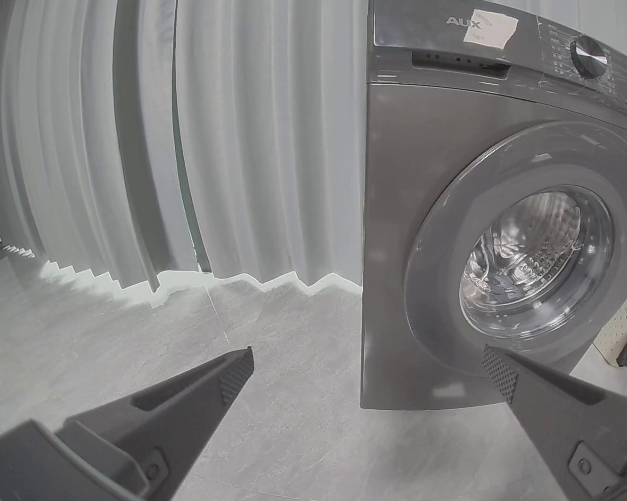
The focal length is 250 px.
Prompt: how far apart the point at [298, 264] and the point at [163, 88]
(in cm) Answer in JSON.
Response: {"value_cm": 84.8}

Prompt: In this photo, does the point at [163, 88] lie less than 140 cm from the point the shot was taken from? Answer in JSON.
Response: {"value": true}

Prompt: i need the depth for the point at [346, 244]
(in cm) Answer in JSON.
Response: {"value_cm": 91.6}

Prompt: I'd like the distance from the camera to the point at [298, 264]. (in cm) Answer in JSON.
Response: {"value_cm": 99.1}

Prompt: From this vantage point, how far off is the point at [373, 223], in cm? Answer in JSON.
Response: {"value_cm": 32.3}

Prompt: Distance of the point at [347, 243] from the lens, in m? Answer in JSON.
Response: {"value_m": 0.911}

